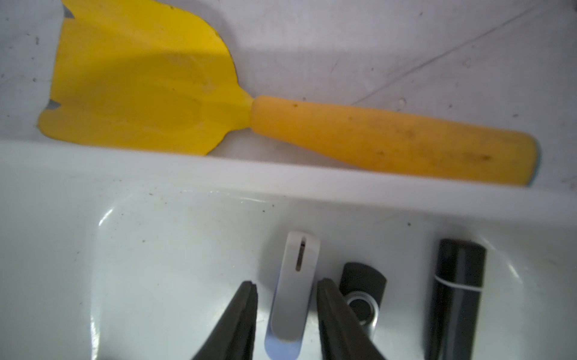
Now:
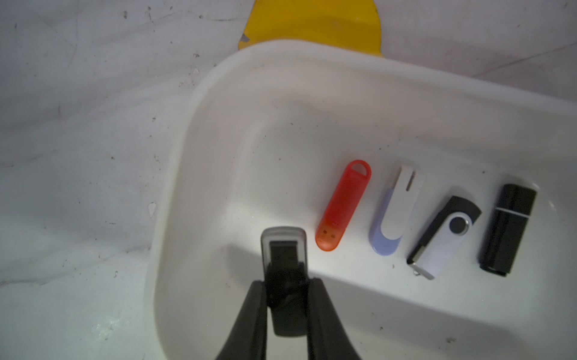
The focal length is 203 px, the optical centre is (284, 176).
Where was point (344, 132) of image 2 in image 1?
[214, 195]
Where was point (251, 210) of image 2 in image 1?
[119, 311]
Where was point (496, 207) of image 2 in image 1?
[435, 275]
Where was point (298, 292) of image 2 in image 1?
moved
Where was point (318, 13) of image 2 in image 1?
[151, 51]
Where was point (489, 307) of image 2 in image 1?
out of view
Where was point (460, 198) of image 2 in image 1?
[376, 271]
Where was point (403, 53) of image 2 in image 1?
[274, 79]
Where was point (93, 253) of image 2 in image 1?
out of view
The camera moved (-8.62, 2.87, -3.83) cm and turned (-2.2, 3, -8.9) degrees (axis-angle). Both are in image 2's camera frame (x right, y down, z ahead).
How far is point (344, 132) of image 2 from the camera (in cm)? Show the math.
Match in image 1: (214, 195)
Lens distortion: small
Without the rotation = (214, 195) rotated by (2.2, -3, 8.9) degrees = (201, 175)
Disparity in x = 201 - 344 = -143 px
Pixels from centre = 201 - 284 = -83 px
Depth = (focal length * move right - pixels from centre * move ahead) / disparity = (203 * (-8.62) - (-83) * (-3.83)) / (-143) = (-1749.86 - 317.89) / (-143) = -2067.75 / (-143) = 14.5 cm
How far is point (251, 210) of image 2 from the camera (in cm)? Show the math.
Match in image 1: (119, 311)
Lens distortion: small, but non-square pixels can throw off triangulation
Depth ≈ 15.3 cm
